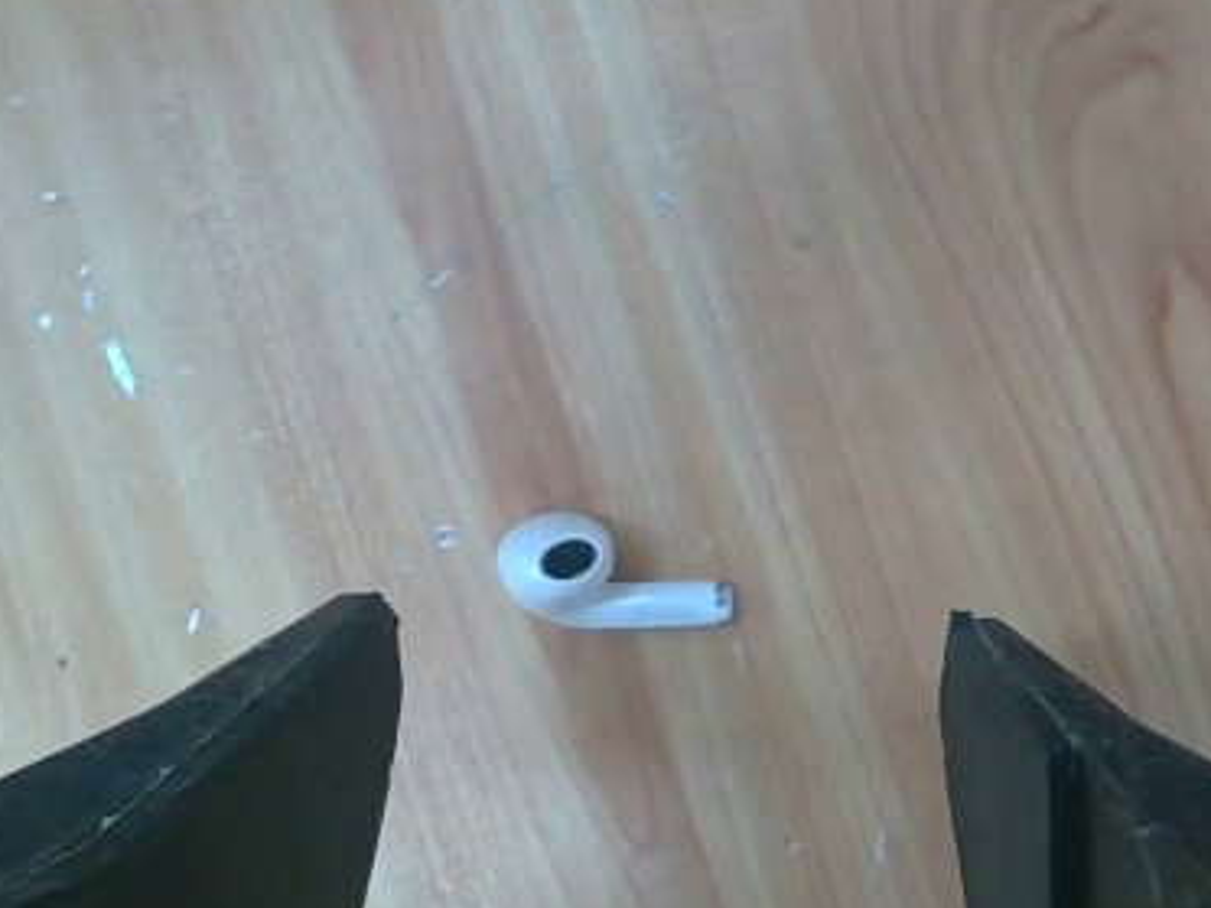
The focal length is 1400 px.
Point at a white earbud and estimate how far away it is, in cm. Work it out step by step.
Location: (555, 558)
Edge pixels: (505, 539), (690, 627)
Size in pixels = √((690 − 505)² + (627 − 539)²) = 205 px
True size ≈ 2.8 cm
Distance from the camera = focal length × true size / size in pixels = 1400 × 2.8 / 205 = 19.1 cm
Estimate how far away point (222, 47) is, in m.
0.198
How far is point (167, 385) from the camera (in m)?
0.202
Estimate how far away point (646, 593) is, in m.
0.191
